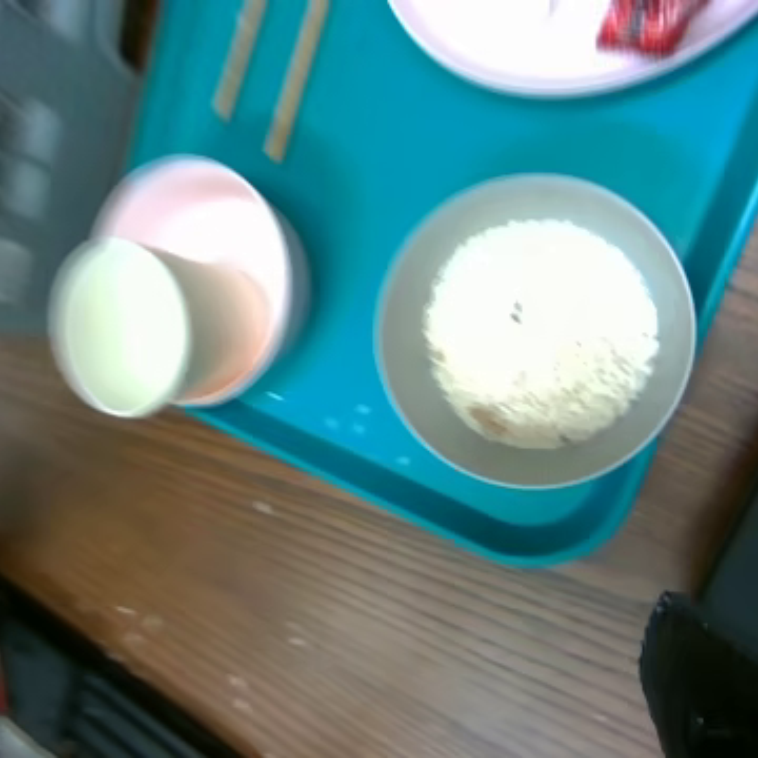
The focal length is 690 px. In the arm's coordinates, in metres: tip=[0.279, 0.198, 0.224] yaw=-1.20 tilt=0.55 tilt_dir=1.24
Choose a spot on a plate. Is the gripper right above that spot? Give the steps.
Plate: at (510, 43)
Going straight down, the gripper lands at: (536, 420)
Gap right in the image ≈ -0.015 m
Gap up in the image ≈ 0.162 m
Image right, in the arm's axes = (cos(yaw), sin(yaw)) = (cos(-1.20), sin(-1.20)) = (0.362, -0.932)
Image up, in the arm's axes = (-sin(yaw), cos(yaw)) = (0.932, 0.362)
Move = gap right * image right + gap up * image up = -0.015 * (0.362, -0.932) + 0.162 * (0.932, 0.362) = (0.146, 0.073) m
New position = tip + move = (0.279, 0.198) + (0.146, 0.073) = (0.425, 0.271) m
Distance to move = sqrt(0.146^2 + 0.073^2) = 0.163 m
Lined up (within 0.02 m)? 0.163 >= 0.02, so no
